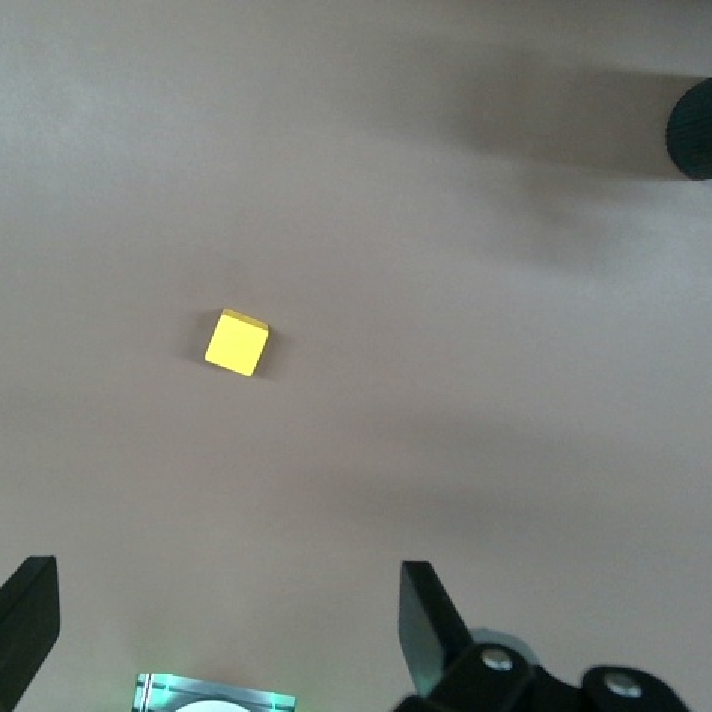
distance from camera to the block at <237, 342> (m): 0.569
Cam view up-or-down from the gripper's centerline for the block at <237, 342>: up
